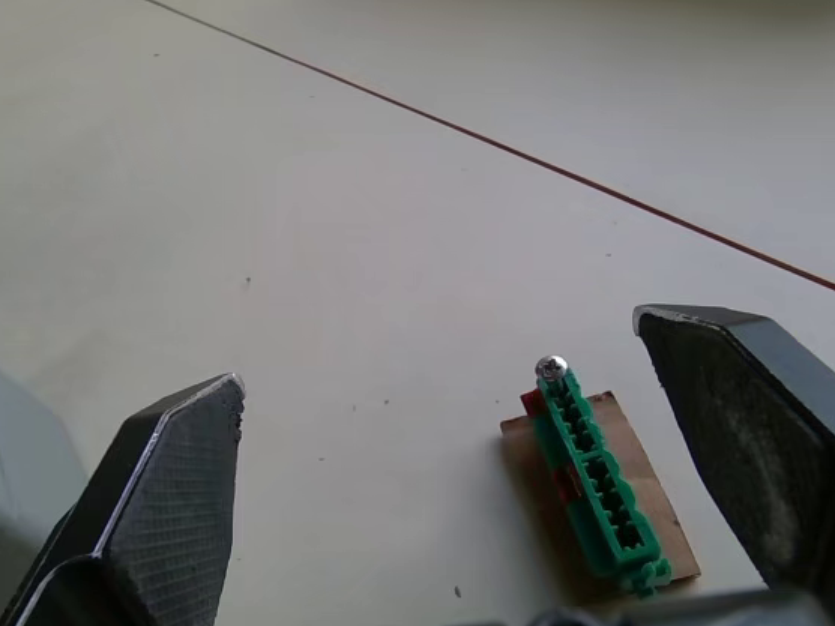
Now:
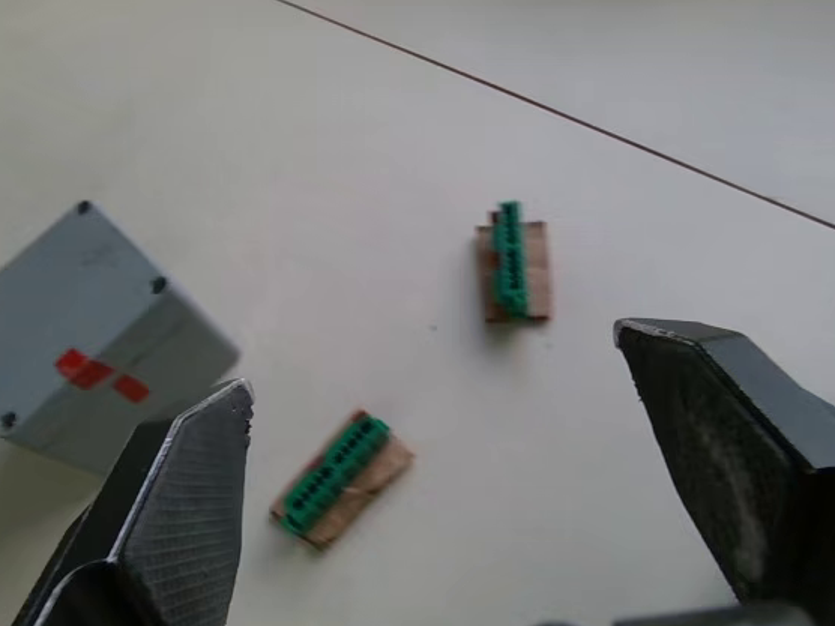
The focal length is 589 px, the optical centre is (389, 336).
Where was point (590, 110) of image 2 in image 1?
[747, 221]
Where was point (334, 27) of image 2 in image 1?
[364, 95]
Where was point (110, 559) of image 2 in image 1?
on the gripper
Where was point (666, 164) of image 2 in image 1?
out of view
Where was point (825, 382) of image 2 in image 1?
out of view
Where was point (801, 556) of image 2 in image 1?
on the gripper
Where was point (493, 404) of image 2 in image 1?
out of view
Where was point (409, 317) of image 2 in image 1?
[425, 572]
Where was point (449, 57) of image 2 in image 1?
[520, 137]
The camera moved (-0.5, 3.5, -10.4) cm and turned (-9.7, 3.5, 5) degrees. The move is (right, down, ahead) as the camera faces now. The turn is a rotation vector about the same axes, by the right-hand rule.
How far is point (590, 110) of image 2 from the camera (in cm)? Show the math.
Same point in image 1: (747, 221)
Lens distortion: small
Without the rotation = (747, 221) rotated by (9.7, -3.5, -5) degrees = (701, 88)
Shift in x = 701 - 590 = 111 px
Pixels from centre = 701 - 389 = 312 px
Depth = (focal length * move right - pixels from centre * move ahead) / shift = (589 * (-0.5) - 312 * (-10.4)) / 111 = (-294.5 - (-3244.8)) / 111 = 2950.3 / 111 = 26.6 cm
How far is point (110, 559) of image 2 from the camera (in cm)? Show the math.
Same point in image 1: it moves with the camera, so can't triangulate
Depth: about 5.9 cm
